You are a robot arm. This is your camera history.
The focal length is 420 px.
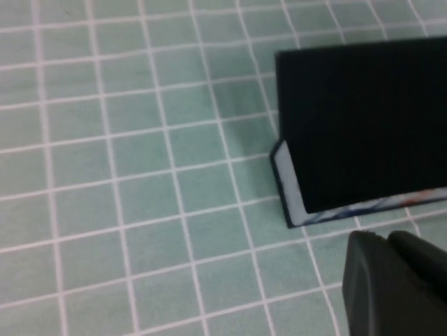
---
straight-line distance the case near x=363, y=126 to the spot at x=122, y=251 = 21.1 cm.
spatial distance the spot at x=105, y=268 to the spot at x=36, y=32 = 22.3 cm.
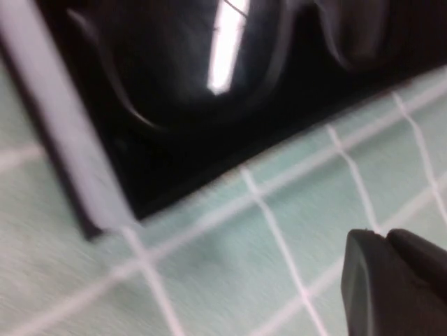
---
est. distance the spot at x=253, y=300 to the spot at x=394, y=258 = 6.1 cm.
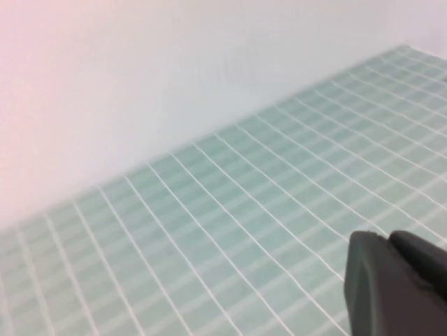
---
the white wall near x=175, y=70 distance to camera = 68.4 cm.
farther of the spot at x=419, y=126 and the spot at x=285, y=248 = The spot at x=419, y=126.
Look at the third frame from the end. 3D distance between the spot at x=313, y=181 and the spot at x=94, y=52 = 22.4 cm.
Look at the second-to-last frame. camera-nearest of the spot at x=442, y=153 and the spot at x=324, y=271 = The spot at x=324, y=271.
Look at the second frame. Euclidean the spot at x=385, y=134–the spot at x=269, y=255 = 8.1 cm.
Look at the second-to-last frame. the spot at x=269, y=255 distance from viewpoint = 14.9 cm.
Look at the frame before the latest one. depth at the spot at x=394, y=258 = 9.4 cm.
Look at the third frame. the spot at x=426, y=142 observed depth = 70.1 cm.
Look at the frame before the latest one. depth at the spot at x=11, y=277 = 11.0 cm.
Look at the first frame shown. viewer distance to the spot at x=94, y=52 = 38.0 cm.
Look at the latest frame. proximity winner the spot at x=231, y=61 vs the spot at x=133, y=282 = The spot at x=133, y=282.
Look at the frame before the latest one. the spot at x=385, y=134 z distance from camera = 18.6 cm.
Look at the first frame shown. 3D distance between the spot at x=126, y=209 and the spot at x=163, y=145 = 6.3 cm.
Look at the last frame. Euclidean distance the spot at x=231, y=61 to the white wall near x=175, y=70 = 10.9 cm.
